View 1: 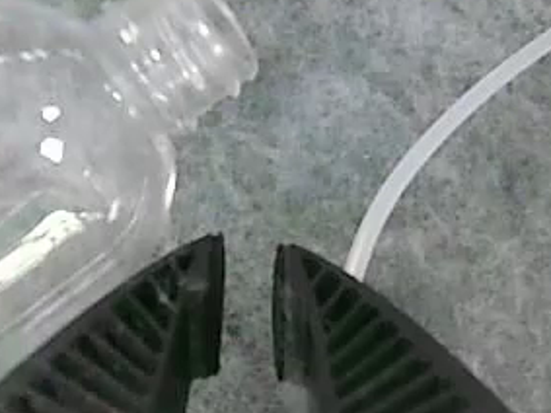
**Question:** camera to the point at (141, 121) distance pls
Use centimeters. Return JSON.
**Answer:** {"answer_cm": 13.7}

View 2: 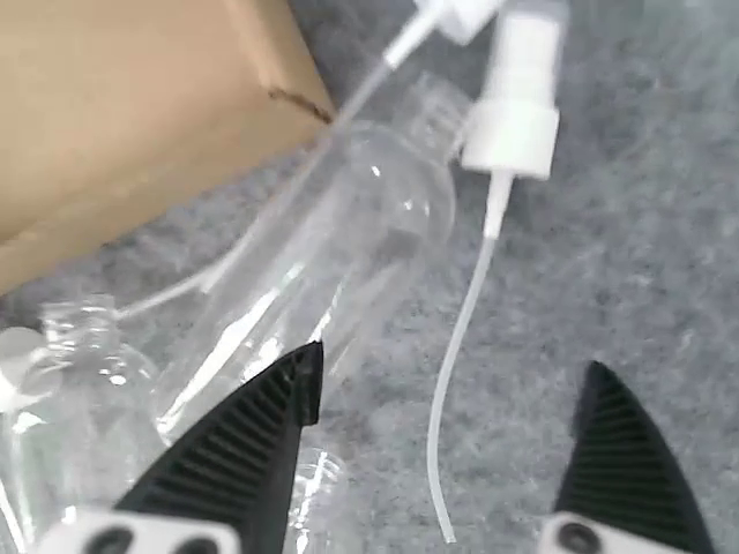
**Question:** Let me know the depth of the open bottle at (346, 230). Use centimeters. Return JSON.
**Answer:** {"answer_cm": 15.9}

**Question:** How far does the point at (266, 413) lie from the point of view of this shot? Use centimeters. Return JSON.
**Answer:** {"answer_cm": 10.6}

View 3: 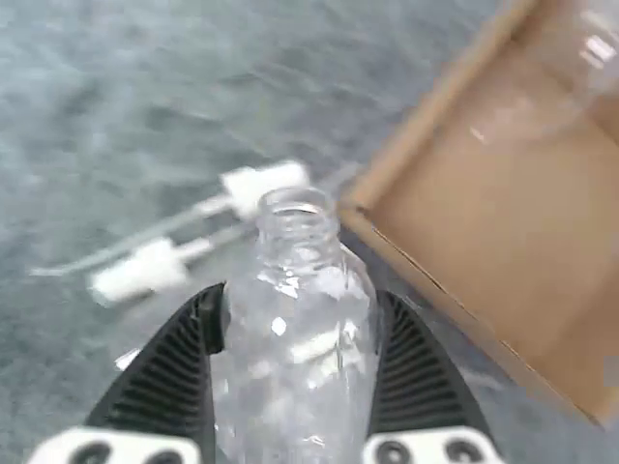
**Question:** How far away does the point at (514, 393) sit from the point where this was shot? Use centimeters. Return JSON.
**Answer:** {"answer_cm": 25.8}

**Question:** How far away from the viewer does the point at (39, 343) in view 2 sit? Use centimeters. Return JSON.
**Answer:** {"answer_cm": 17.5}

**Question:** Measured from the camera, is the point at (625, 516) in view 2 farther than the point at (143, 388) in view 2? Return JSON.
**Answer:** {"answer": false}

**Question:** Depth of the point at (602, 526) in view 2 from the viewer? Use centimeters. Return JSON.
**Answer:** {"answer_cm": 7.5}

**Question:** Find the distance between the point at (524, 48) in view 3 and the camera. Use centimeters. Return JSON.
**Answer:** {"answer_cm": 28.5}

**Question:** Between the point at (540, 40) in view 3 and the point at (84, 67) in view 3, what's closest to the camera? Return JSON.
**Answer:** {"answer": "point at (84, 67) in view 3"}

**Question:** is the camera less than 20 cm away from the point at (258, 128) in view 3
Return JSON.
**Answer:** {"answer": false}

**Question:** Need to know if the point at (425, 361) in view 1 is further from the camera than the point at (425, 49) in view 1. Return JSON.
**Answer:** {"answer": false}

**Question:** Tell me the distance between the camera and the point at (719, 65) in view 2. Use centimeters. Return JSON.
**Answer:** {"answer_cm": 13.8}

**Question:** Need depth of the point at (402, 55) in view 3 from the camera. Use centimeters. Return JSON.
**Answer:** {"answer_cm": 25.9}

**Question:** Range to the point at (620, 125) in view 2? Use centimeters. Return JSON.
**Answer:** {"answer_cm": 14.4}

